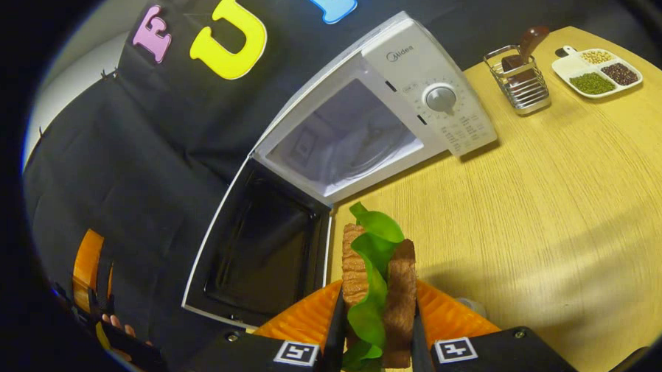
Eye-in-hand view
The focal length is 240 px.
Q: Which of these is closer to the viewer: the spot at [321, 346] or the spot at [385, 9]?
A: the spot at [321, 346]
Q: Which of these is closer to the viewer: the spot at [338, 41] or the spot at [511, 270]?
A: the spot at [511, 270]
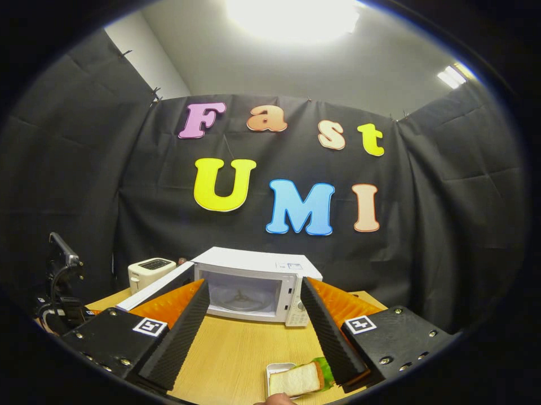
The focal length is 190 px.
Q: Which of these is closer to the viewer: the spot at [220, 222] or the spot at [308, 76]?
A: the spot at [220, 222]
Q: Which of these is closer to the viewer: the spot at [247, 237] or the spot at [368, 126]?
A: the spot at [247, 237]
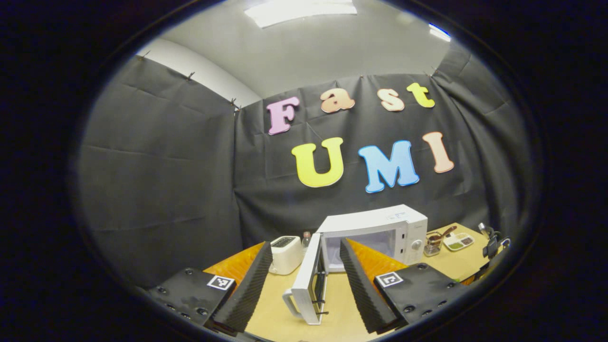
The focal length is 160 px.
Q: Which of these is closer to the viewer: the spot at [395, 142] or the spot at [179, 193]?
A: the spot at [179, 193]
Q: Which of these is closer to the viewer: the spot at [342, 74] or the spot at [221, 209]?
A: the spot at [221, 209]
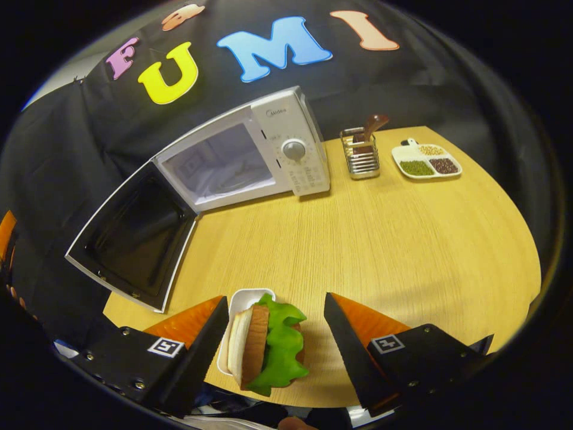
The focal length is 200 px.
Q: Which of these is closer to the viewer: the spot at [417, 264] or the spot at [297, 160]?
A: the spot at [417, 264]
Q: Which of these is closer to the viewer: the spot at [382, 217] or the spot at [247, 238]?
A: the spot at [382, 217]
